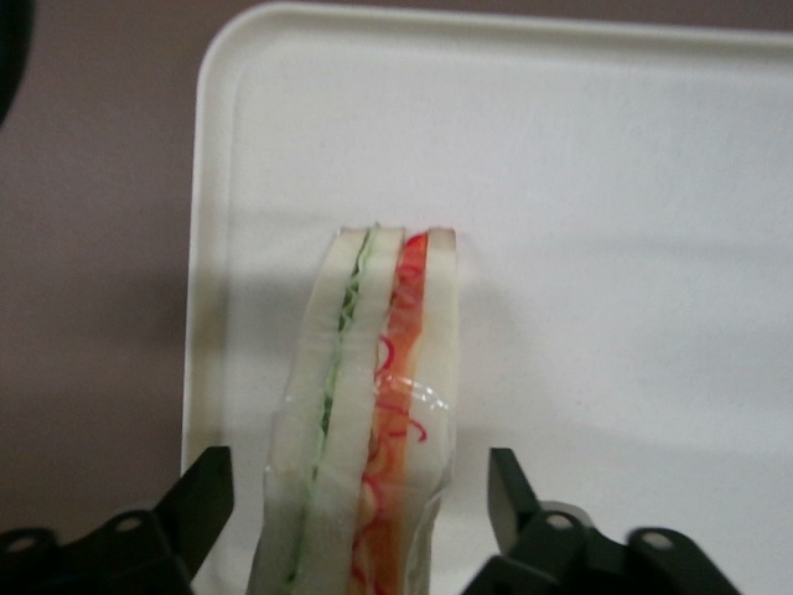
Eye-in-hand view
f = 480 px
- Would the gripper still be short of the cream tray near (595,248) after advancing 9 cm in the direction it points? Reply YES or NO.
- NO
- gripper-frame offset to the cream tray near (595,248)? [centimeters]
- Move the gripper 9 cm right, 7 cm up and 4 cm forward.
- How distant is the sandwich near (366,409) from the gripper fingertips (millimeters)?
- 30 mm from the fingertips.
